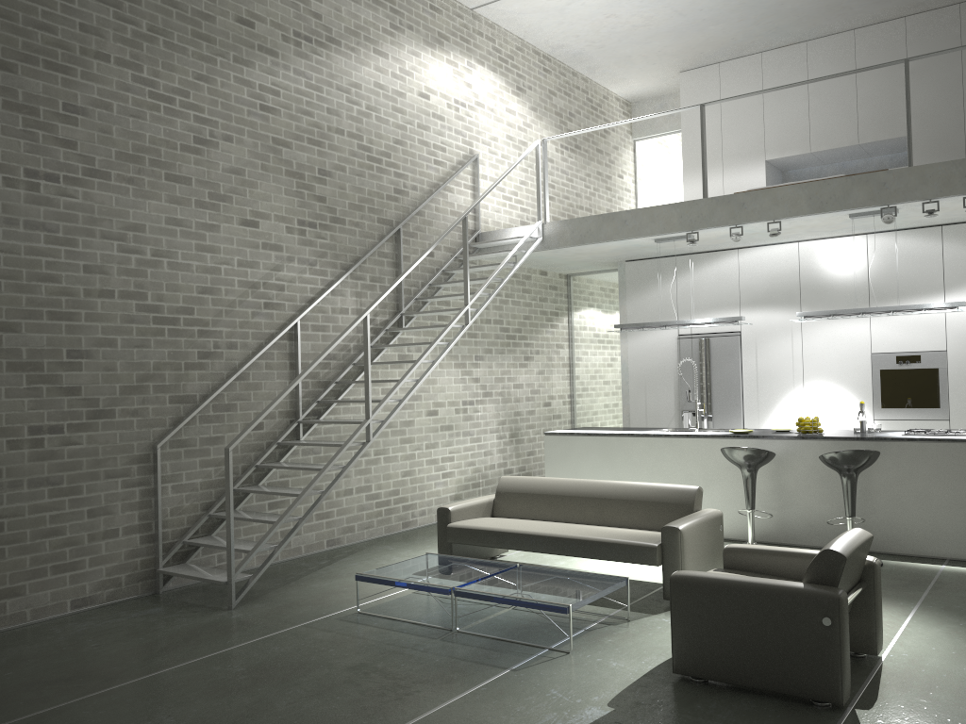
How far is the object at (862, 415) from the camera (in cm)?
764.5
